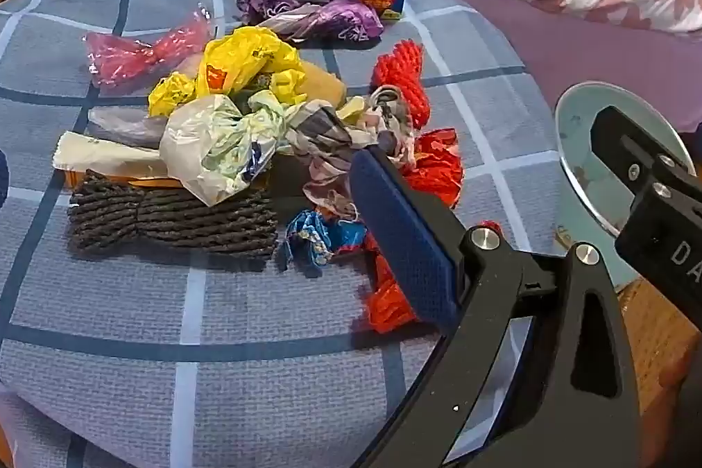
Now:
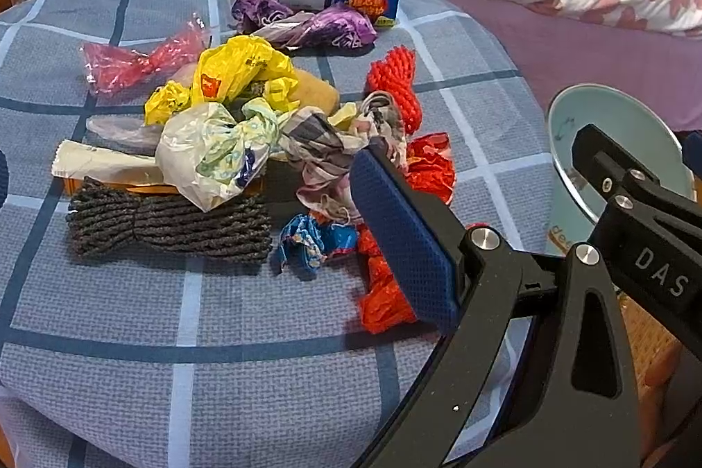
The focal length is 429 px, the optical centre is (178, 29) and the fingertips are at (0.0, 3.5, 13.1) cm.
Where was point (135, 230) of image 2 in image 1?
[138, 225]
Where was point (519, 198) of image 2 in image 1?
[526, 197]
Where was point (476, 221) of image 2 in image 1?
[482, 219]
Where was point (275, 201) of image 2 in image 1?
[281, 196]
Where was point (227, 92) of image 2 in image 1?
[233, 84]
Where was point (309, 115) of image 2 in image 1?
[317, 108]
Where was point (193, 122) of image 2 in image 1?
[198, 114]
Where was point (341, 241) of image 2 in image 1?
[348, 238]
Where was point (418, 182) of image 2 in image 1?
[426, 178]
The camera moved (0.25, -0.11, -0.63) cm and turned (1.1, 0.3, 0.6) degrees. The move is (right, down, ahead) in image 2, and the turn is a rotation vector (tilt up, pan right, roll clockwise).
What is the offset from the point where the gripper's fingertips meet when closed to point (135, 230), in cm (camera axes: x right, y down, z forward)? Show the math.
Match in image 1: (138, 225)
Lens distortion: too large to triangulate
Depth ~ 22.9 cm
Right of the camera ~ -2.5 cm
Down from the camera ~ 11.7 cm
Offset = (right, down, depth) - fingertips = (-2.5, 11.7, 22.9) - (0.0, 3.5, 13.1) = (-2.5, 8.2, 9.8) cm
Is that point where the fingertips would close? no
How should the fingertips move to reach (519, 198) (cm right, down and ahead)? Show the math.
Match in image 1: (526, 197)
Lens distortion: too large to triangulate
Depth ~ 21.2 cm
Right of the camera ~ 24.0 cm
Down from the camera ~ 11.9 cm
Offset = (right, down, depth) - fingertips = (24.0, 11.9, 21.2) - (0.0, 3.5, 13.1) = (24.0, 8.4, 8.1) cm
Is that point where the fingertips would close? no
